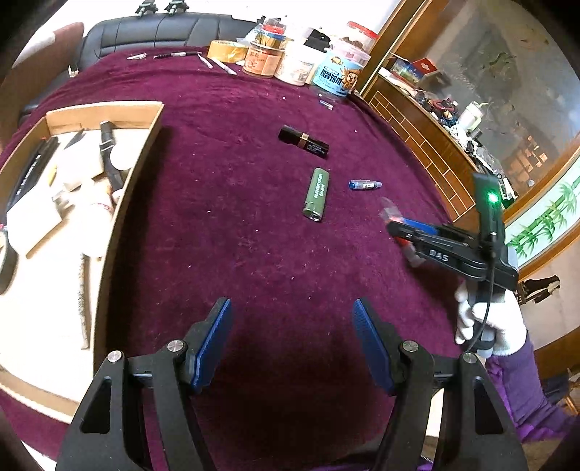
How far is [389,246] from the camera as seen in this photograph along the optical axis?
0.26 m

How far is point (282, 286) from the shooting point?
17.8cm

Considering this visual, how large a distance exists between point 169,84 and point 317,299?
419 millimetres

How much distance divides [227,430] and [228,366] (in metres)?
0.05

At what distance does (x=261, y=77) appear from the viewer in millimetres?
407

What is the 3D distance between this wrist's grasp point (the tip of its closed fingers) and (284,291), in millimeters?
46

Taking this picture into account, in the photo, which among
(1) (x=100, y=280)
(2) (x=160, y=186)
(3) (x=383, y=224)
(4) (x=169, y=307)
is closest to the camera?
(1) (x=100, y=280)

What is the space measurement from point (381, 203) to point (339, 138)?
0.494 ft

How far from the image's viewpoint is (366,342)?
0.09 m

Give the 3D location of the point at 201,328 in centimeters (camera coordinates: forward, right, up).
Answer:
(8.4, -3.8, -3.5)

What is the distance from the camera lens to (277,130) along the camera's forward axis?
0.30 meters

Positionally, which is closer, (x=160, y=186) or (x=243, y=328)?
(x=243, y=328)

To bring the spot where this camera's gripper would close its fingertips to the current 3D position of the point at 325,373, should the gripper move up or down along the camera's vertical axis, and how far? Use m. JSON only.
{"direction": "down", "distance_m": 0.066}

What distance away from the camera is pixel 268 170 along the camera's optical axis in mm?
243

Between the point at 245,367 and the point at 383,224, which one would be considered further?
the point at 383,224

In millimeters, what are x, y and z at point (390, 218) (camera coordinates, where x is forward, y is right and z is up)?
(278, 134, 37)

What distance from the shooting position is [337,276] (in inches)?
8.03

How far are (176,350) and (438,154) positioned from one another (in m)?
1.16

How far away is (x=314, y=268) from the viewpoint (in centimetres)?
19.9

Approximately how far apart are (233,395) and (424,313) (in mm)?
229

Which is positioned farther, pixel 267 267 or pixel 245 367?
pixel 267 267

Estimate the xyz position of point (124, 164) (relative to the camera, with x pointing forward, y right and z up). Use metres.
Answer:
(0.147, -0.148, 0.072)

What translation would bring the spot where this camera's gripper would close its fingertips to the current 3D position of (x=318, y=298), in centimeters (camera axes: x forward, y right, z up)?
(5.4, 2.3, -1.0)

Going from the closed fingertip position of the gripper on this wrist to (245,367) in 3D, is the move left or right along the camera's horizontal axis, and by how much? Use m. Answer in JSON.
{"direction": "left", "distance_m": 0.031}

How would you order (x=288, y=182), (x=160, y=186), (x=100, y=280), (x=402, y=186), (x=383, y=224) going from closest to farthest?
(x=100, y=280) < (x=160, y=186) < (x=288, y=182) < (x=383, y=224) < (x=402, y=186)

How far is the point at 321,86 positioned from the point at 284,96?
0.427 feet

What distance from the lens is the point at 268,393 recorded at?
130 millimetres
